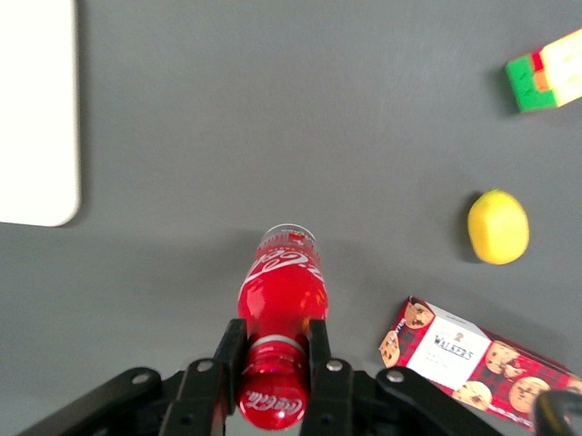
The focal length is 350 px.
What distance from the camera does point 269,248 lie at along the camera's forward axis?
26.2 centimetres

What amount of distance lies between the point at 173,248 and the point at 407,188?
279 millimetres

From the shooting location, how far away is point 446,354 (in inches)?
15.78

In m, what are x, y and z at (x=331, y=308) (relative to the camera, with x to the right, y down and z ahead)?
(0.044, 0.110, 0.427)

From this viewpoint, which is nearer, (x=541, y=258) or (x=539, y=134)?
(x=539, y=134)

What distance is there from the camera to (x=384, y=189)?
1.309ft

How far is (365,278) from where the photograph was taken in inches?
16.55

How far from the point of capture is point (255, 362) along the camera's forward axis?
14.2 cm

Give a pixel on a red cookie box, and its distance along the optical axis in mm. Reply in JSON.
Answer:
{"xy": [476, 363], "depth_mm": 405}

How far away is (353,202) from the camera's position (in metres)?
0.40

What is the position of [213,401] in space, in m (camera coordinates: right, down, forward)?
(-0.022, 0.049, 0.093)

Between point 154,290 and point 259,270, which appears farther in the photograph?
point 154,290

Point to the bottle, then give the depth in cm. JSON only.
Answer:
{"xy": [283, 294], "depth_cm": 19.4}

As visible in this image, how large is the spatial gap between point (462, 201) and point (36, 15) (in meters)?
0.49

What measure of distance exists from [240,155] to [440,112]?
0.740 feet

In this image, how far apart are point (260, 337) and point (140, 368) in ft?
0.20

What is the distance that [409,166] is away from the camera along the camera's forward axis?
39.5 cm

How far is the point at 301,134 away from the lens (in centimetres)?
38.4

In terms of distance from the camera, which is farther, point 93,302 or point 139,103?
point 93,302
